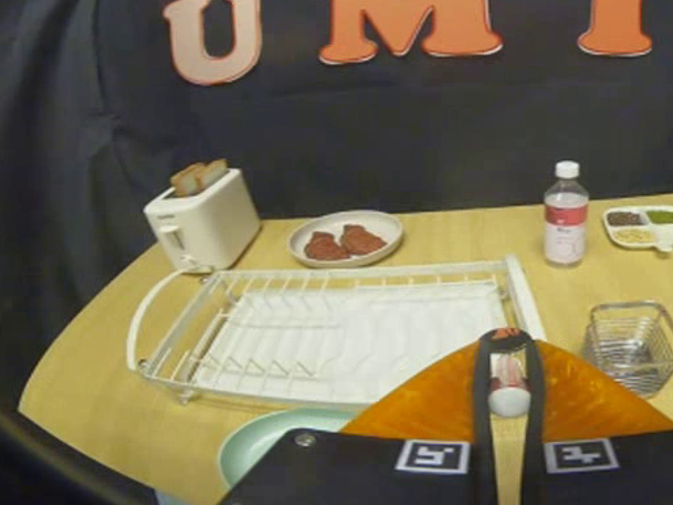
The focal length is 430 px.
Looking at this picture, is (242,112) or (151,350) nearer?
(151,350)

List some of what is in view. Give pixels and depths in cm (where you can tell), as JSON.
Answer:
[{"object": "dish rack", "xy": [327, 339], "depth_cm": 51.6}, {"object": "spoon", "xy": [507, 384]}]

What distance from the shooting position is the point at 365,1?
0.680 metres

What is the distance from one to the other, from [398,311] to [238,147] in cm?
61.2

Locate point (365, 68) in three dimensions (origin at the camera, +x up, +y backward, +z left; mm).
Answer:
(400, -762, -35)

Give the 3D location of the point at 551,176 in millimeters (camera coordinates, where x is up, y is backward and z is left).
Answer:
(174, -773, -429)

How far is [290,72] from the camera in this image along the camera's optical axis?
80.5 cm

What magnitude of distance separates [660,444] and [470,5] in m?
0.812

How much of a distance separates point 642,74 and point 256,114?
31.74 inches

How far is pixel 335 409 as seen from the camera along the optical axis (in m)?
0.372

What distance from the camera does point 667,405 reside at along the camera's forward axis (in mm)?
291

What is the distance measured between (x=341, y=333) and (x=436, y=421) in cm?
42.9

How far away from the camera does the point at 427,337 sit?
1.579 feet

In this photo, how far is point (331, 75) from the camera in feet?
2.582

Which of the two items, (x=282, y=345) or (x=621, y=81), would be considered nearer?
(x=282, y=345)

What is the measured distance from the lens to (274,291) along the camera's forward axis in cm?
63.3

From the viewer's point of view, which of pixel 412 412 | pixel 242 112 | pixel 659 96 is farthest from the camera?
pixel 242 112

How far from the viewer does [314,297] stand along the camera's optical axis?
60.6 centimetres
